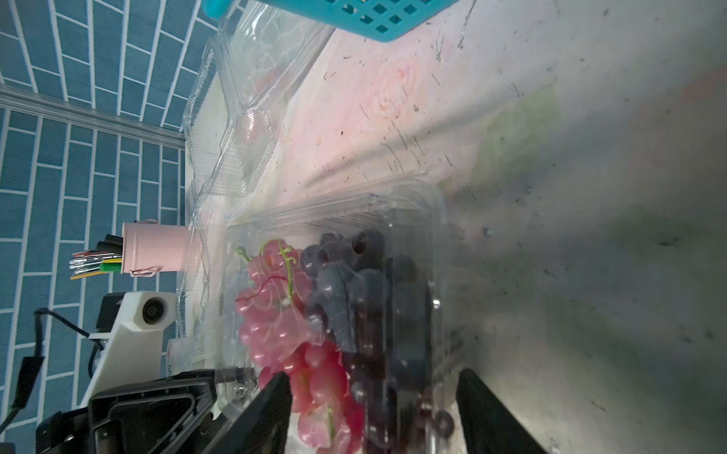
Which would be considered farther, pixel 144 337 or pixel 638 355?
pixel 144 337

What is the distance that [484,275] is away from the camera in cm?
13.0

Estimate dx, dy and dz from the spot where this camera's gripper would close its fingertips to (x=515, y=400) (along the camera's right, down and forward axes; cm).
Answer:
(6.9, 2.1, 2.3)

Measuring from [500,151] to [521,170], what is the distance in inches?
0.54

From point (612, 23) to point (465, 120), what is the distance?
61 millimetres

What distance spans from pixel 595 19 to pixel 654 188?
2.70 inches

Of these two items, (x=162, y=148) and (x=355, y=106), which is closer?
(x=355, y=106)

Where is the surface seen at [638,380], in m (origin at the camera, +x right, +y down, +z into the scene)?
(0.098, 0.049, 0.091)

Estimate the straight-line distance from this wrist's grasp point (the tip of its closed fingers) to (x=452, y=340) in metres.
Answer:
0.066

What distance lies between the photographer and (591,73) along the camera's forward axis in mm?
104

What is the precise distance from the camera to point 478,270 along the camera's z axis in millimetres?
132

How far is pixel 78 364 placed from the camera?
511 millimetres

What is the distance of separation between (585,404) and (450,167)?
0.115m

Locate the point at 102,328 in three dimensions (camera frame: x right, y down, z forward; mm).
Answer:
(-226, 76, 219)

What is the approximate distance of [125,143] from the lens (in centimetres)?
64.0

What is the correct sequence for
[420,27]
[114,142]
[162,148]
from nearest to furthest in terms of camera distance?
[420,27]
[114,142]
[162,148]

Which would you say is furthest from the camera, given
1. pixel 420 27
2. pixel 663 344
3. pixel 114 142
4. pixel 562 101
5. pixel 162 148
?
pixel 162 148

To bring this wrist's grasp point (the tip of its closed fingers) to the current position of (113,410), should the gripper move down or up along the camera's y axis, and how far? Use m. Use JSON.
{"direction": "down", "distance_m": 0.056}

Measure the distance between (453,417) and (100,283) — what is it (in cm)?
75.7

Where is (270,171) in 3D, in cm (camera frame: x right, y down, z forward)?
(-11.5, -7.0, 31.0)

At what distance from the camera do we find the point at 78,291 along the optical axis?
533 mm

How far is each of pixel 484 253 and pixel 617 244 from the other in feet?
0.160

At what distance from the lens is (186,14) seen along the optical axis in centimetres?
43.9

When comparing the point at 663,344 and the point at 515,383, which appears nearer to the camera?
the point at 663,344

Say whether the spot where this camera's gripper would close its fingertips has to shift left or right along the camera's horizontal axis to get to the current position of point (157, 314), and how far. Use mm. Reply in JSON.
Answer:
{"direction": "left", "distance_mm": 178}

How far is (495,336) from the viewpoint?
12.5cm

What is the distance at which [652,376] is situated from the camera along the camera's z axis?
8.9 centimetres
